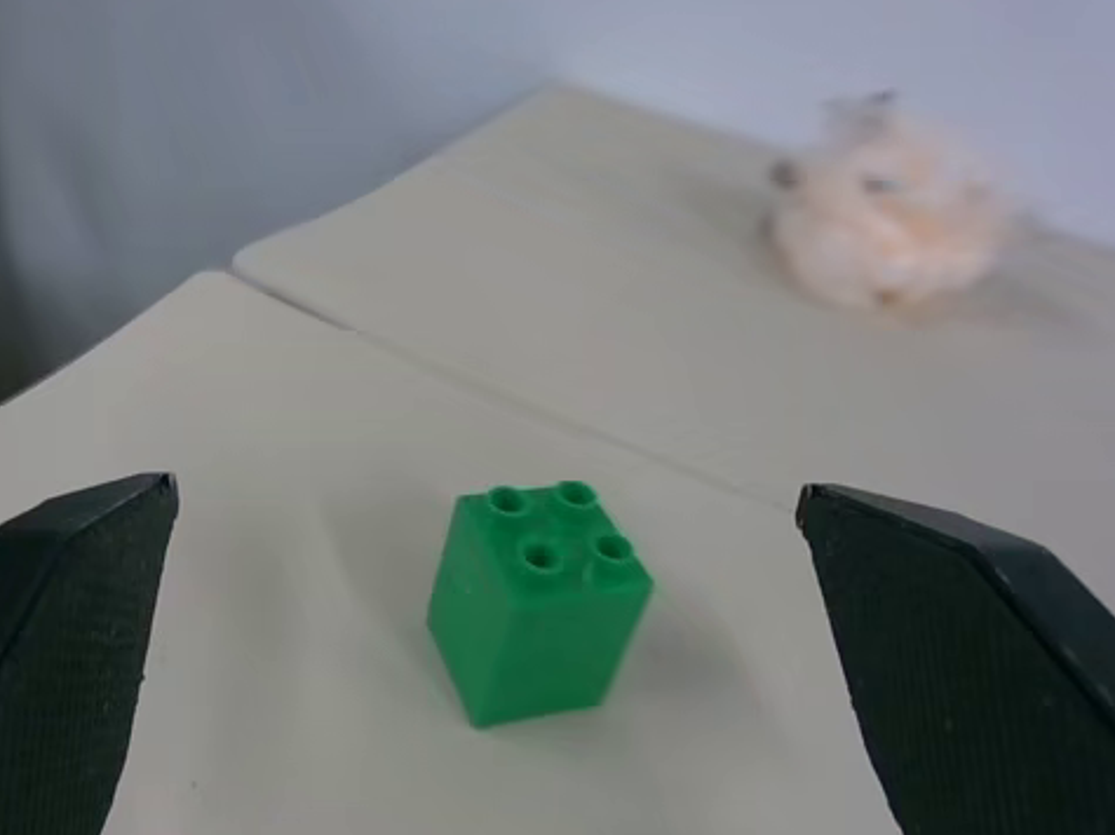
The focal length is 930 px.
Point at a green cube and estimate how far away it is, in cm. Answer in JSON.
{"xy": [541, 596], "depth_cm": 17.4}
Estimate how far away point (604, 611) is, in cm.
17.9
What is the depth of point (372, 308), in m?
0.322
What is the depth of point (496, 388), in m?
0.291
